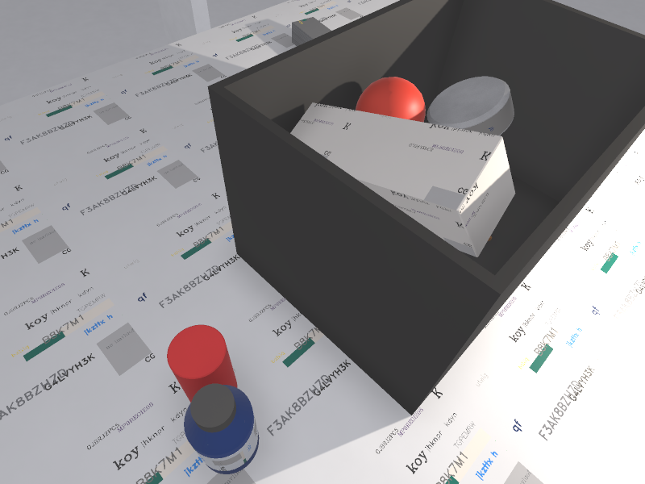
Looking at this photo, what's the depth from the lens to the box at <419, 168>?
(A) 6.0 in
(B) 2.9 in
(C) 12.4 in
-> C
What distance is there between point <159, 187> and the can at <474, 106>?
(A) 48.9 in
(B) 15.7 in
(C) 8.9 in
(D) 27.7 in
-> B
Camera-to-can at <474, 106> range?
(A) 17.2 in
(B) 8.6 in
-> A
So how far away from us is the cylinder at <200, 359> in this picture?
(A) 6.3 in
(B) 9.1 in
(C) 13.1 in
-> C
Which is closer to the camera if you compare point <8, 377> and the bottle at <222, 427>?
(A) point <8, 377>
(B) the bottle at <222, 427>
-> B
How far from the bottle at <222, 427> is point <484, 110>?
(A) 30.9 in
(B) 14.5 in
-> B
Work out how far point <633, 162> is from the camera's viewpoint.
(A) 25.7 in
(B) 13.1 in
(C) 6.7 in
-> A
